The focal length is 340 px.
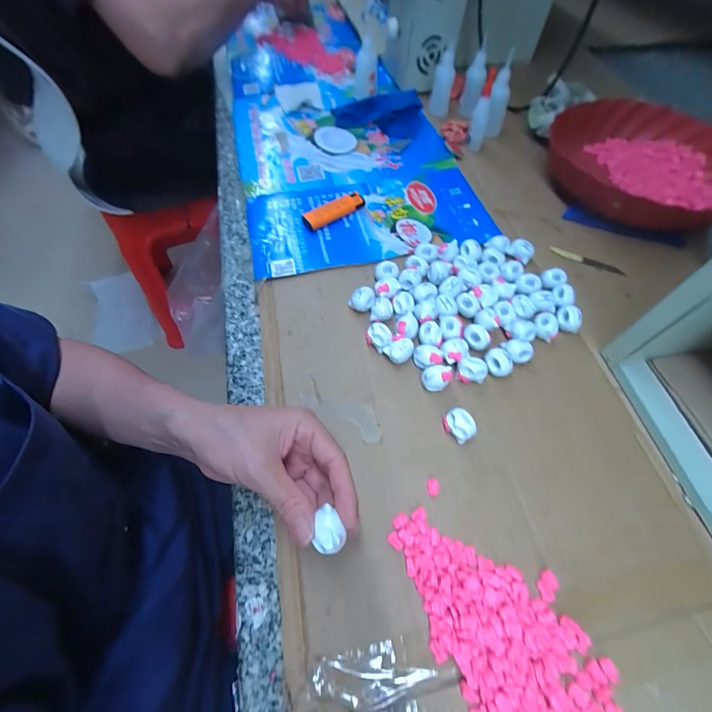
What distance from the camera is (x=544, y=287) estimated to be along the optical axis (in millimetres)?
360

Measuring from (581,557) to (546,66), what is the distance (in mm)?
800

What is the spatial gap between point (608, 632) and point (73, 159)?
1.022 m

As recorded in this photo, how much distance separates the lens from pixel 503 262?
0.376 metres

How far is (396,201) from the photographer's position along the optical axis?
0.436m

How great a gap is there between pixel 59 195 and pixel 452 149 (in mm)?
1797

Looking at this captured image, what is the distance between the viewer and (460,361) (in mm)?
311

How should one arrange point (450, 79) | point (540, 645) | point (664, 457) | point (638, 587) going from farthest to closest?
point (450, 79) → point (664, 457) → point (638, 587) → point (540, 645)

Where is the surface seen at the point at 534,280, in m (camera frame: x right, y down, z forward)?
(0.185, -0.078, 0.358)

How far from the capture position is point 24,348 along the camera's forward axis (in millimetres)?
262

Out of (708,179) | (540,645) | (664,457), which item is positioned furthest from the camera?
(708,179)

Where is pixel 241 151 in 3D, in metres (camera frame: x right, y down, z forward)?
(-0.162, -0.290, 0.486)

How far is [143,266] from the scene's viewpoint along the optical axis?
0.919 meters

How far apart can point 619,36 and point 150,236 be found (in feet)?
3.563

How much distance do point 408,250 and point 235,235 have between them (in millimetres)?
209

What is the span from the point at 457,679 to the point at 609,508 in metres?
0.165

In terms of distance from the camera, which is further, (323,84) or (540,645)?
(323,84)

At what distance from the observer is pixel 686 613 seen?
0.755 ft

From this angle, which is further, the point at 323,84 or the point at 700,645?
the point at 323,84

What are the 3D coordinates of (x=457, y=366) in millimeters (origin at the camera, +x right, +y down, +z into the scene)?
(93, 10, 315)

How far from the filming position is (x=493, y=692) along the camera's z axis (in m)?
0.200

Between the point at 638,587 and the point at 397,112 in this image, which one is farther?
the point at 397,112

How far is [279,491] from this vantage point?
21.1 centimetres
